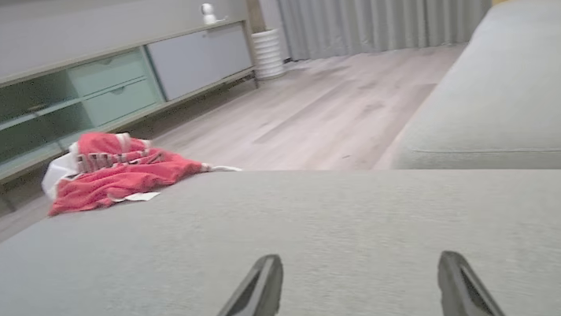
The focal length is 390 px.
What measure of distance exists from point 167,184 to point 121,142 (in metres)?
0.13

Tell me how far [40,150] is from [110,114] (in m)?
0.38

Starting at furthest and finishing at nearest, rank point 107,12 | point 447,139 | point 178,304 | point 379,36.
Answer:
point 379,36
point 107,12
point 447,139
point 178,304

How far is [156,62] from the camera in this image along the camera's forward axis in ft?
8.28

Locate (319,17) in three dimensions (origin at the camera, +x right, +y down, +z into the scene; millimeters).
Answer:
(398, -1326, 4027)

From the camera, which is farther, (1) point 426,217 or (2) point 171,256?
(2) point 171,256

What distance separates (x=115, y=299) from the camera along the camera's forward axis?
1.071 feet

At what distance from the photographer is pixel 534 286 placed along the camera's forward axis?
0.673ft

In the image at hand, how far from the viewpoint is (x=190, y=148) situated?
2174 mm

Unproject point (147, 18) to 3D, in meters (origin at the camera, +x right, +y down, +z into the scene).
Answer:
(-0.852, -0.895, 2.967)

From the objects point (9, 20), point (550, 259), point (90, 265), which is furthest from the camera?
point (9, 20)

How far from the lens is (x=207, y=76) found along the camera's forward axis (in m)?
2.86

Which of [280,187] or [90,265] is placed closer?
[90,265]

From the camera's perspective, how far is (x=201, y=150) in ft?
6.82

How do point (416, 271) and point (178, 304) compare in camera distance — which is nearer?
point (416, 271)

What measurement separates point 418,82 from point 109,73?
1.71 meters

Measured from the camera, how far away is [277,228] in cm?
35.7

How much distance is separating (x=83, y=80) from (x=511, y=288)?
2310mm

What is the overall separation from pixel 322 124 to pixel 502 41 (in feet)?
3.50

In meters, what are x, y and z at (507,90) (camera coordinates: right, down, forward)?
(0.387, -0.122, 0.641)

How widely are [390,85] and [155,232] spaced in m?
2.27

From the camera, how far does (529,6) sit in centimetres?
173.6

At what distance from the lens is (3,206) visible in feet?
6.54
